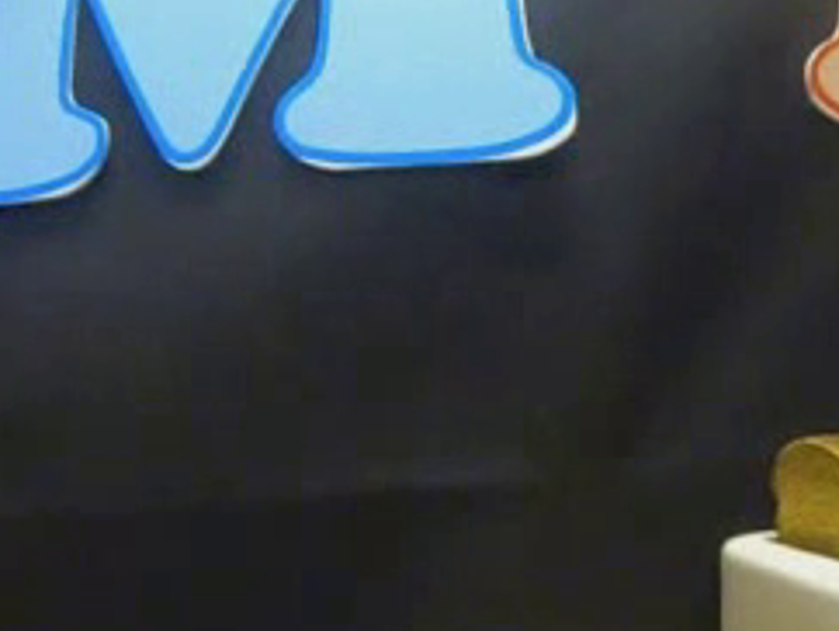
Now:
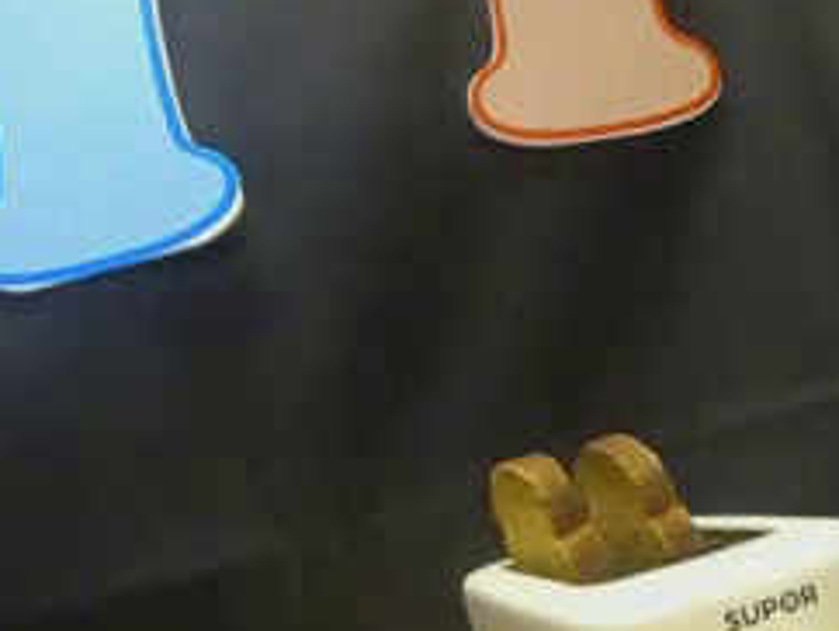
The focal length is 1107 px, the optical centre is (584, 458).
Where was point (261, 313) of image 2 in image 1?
[560, 240]
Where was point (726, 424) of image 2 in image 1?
out of view
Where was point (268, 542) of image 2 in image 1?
[524, 472]
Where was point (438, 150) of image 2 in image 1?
[765, 115]
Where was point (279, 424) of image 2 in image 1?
[562, 357]
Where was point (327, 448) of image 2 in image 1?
[604, 390]
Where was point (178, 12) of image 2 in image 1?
out of view
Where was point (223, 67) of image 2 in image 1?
out of view
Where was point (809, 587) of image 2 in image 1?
out of view
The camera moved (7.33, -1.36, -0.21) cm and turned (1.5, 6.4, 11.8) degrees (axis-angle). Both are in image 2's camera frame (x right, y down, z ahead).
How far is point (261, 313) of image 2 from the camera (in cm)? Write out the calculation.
In image 1: (560, 240)
Lens distortion: too large to triangulate
Depth ≈ 55.0 cm
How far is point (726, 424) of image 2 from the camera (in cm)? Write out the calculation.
In image 1: out of view, so can't triangulate
Depth ≈ 61.6 cm
